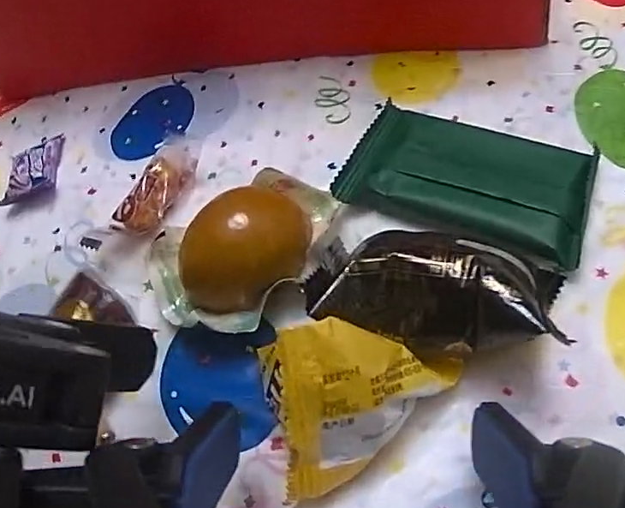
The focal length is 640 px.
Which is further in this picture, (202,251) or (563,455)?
(202,251)

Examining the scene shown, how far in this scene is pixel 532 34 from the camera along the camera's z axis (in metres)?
0.258

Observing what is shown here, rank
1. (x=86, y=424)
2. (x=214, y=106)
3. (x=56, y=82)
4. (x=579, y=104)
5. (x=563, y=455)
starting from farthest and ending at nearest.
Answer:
(x=56, y=82) → (x=214, y=106) → (x=579, y=104) → (x=86, y=424) → (x=563, y=455)

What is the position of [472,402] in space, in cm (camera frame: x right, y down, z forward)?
(4.7, 4.4, 18.4)

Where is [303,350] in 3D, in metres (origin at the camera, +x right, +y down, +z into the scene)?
(-0.002, 0.023, 0.148)

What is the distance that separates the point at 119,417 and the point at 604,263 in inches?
6.79

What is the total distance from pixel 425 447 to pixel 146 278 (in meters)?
0.119

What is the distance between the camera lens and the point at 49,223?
0.856 ft

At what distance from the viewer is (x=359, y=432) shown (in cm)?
16.2

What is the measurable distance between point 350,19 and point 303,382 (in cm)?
17.3

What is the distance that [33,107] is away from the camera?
12.11 inches

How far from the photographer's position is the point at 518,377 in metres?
0.186

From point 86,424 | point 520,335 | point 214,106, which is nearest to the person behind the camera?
point 86,424

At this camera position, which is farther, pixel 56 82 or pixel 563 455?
pixel 56 82

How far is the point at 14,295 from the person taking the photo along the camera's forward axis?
24.2 centimetres

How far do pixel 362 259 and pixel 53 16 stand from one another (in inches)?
7.76

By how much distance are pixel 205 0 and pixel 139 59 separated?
0.171 feet

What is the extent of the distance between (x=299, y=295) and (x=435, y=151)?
7.3cm

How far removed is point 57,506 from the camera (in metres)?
0.086

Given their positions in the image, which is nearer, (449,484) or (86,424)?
(86,424)

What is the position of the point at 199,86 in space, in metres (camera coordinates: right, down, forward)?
(-0.054, -0.078, 0.288)

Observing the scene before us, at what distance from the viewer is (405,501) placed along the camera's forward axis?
6.73 inches

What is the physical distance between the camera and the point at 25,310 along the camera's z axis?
0.777 ft
